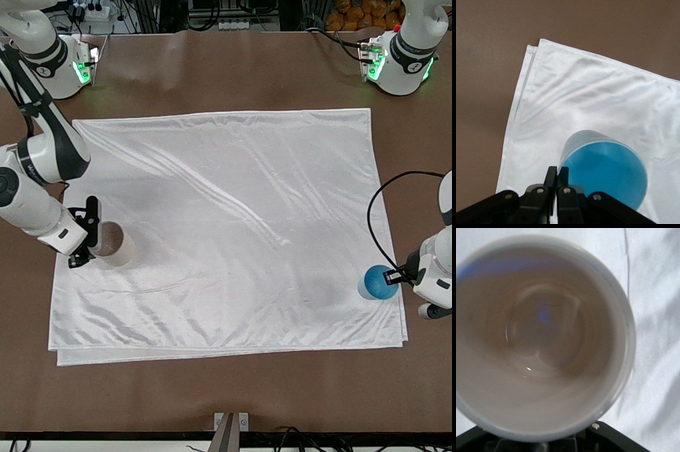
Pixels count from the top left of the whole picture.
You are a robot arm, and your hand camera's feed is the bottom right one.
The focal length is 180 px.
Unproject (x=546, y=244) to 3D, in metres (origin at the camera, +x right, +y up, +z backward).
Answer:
(-0.024, 0.106, -0.199)

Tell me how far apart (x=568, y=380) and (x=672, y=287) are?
0.186m

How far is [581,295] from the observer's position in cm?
14.4

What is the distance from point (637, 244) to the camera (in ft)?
0.749

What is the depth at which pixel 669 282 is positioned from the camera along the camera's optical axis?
23.3 centimetres

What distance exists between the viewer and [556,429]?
0.083m

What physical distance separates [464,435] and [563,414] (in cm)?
5.8

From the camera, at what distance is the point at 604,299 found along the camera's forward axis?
112mm

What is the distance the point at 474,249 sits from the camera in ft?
0.675

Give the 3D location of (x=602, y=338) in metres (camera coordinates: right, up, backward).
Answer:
(0.026, 0.001, -0.140)

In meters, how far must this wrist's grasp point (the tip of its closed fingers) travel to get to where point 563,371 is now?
0.035

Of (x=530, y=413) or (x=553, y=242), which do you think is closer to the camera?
(x=530, y=413)

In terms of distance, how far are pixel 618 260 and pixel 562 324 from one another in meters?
0.120

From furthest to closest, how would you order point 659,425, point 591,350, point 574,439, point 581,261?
point 659,425 > point 581,261 > point 591,350 > point 574,439

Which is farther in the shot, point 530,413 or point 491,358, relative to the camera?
point 491,358

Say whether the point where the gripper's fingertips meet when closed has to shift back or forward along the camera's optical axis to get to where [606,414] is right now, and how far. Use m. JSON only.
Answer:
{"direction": "forward", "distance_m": 0.063}

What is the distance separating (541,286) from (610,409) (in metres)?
0.167

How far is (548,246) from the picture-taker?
197mm

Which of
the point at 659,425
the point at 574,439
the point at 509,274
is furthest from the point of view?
the point at 659,425

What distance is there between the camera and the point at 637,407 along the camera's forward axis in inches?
9.02

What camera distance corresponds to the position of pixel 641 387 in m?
0.230

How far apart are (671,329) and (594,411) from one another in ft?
0.627

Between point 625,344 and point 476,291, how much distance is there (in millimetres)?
140

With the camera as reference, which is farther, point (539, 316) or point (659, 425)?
point (659, 425)

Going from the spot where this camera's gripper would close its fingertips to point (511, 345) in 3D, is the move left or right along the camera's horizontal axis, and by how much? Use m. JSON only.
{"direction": "left", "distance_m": 0.033}

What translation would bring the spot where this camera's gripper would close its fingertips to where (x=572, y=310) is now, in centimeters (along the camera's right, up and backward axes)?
(2.3, 8.8, -0.4)

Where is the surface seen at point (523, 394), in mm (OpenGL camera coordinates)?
(-32, -39, -128)
